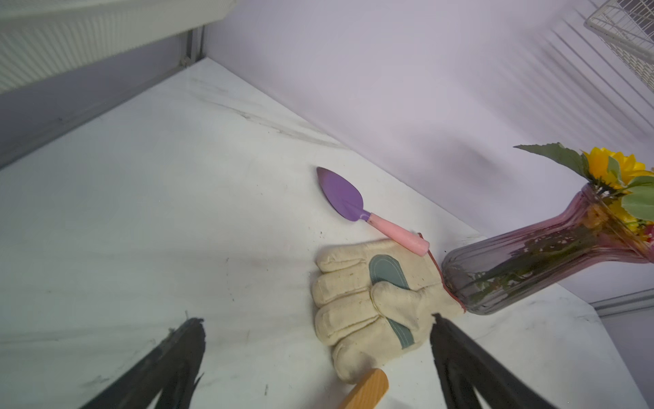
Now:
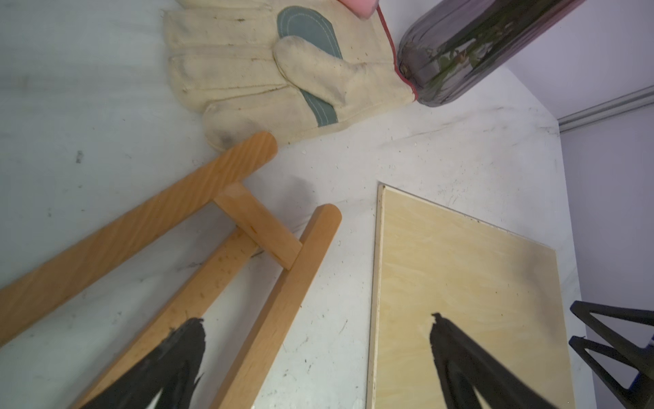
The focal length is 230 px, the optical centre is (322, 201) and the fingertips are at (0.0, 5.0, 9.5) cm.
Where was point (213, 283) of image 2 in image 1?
out of view
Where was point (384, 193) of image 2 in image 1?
out of view
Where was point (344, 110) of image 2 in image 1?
[418, 332]
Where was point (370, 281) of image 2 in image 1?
out of view
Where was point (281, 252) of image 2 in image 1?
out of view
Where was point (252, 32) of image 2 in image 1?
[357, 280]
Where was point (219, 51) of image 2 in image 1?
[344, 302]
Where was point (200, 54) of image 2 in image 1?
[335, 308]
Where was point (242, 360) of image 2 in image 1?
out of view
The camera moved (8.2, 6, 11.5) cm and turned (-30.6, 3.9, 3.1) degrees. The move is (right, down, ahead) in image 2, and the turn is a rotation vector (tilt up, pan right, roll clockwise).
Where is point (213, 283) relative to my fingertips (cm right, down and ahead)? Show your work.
In image 1: out of view, so can't triangulate
Estimated depth: about 14.5 cm
Right of the camera: about -6.9 cm
Down from the camera: about 4.8 cm
Offset = (right, down, depth) - fingertips = (-6.9, 4.8, 14.5) - (0.0, 5.0, 9.5) = (-6.9, -0.2, 5.0) cm
Between the fingers? no
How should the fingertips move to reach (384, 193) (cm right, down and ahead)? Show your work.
In image 1: out of view, so can't triangulate
Estimated depth: about 24.0 cm
Right of the camera = (x - centre x) * depth / focal length = (384 - 322) * 24.0 / 230 = 6.5 cm
Down from the camera = (y - centre y) * depth / focal length = (193 - 201) * 24.0 / 230 = -0.8 cm
Offset = (right, down, depth) - fingertips = (6.5, -0.8, 24.0) - (0.0, 5.0, 9.5) = (6.5, -5.8, 14.5) cm
Between the fingers? no
